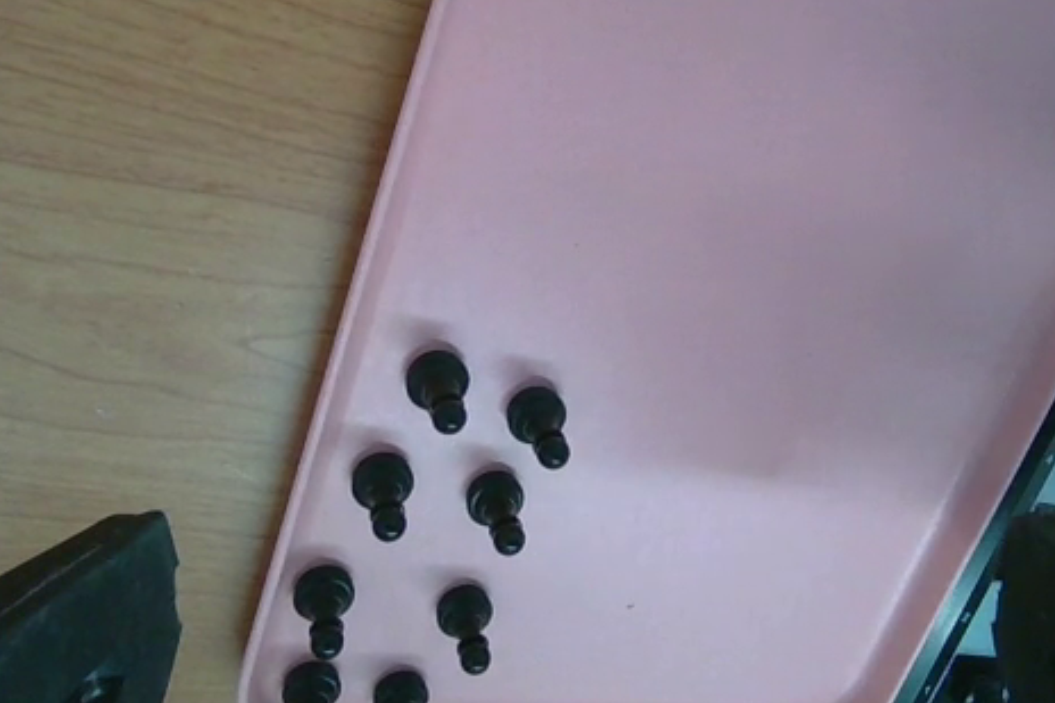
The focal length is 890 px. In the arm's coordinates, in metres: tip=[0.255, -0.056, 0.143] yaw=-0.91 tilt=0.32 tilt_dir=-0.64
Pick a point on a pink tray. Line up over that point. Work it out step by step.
Pink tray: at (833, 28)
Spot straight below the gripper: (418, 215)
Gap right in the picture ≈ 0.108 m
Gap up in the picture ≈ 0.040 m
Picture right, in the arm's axes = (cos(yaw), sin(yaw)) = (cos(-0.91), sin(-0.91)) = (0.614, -0.790)
Picture up, in the arm's axes = (-sin(yaw), cos(yaw)) = (0.790, 0.614)
Move = gap right · picture right + gap up · picture up = 0.108 · (0.614, -0.790) + 0.040 · (0.790, 0.614) = (0.098, -0.061) m
New position = tip + move = (0.255, -0.056) + (0.098, -0.061) = (0.353, -0.117) m
Distance to move = √(0.098² + (-0.061)²) = 0.115 m
Lined up before the move (within 0.02 m)? 0.115 ≥ 0.02, so no
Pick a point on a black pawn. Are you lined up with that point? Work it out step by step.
Black pawn: at (494, 494)
Spot straight below the gripper: (418, 215)
Gap right in the picture ≈ 0.014 m
Gap up in the picture ≈ -0.078 m
Picture right, in the arm's axes = (cos(yaw), sin(yaw)) = (cos(-0.91), sin(-0.91)) = (0.614, -0.790)
Picture up, in the arm's axes = (-sin(yaw), cos(yaw)) = (0.790, 0.614)
Move = gap right · picture right + gap up · picture up = 0.014 · (0.614, -0.790) + (-0.078) · (0.790, 0.614) = (-0.053, -0.059) m
New position = tip + move = (0.255, -0.056) + (-0.053, -0.059) = (0.202, -0.115) m
Distance to move = √((-0.053)² + (-0.059)²) = 0.079 m
Lined up (within 0.02 m)? 0.079 ≥ 0.02, so no
